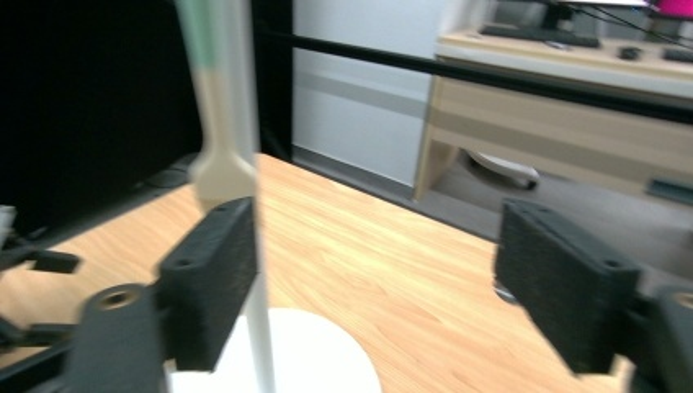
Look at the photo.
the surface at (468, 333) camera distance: 16.1 in
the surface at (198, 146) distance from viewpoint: 74.0 in
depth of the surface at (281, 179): 26.6 in
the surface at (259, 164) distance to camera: 28.3 in
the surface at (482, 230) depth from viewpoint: 62.0 in
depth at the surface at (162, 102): 63.4 in
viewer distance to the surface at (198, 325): 2.7 in
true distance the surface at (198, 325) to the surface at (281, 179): 24.3 in
